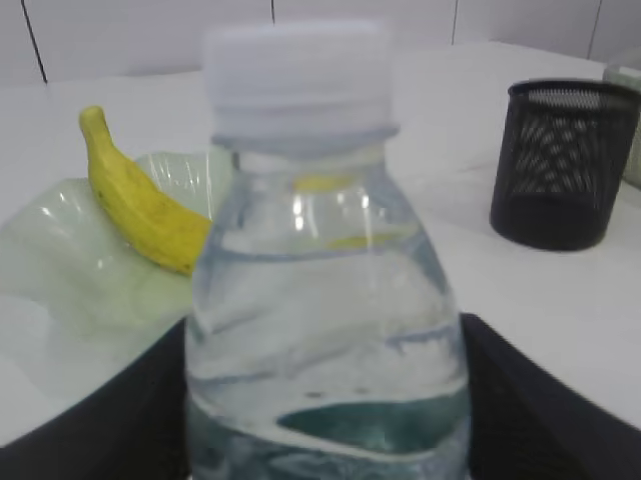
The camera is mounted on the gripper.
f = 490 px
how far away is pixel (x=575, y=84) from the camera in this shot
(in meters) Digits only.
0.36

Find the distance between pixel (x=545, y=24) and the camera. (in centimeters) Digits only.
111

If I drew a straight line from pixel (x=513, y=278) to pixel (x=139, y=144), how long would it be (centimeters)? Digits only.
40

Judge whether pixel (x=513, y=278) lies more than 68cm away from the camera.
no

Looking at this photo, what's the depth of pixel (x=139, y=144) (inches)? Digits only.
21

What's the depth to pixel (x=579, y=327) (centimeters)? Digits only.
26

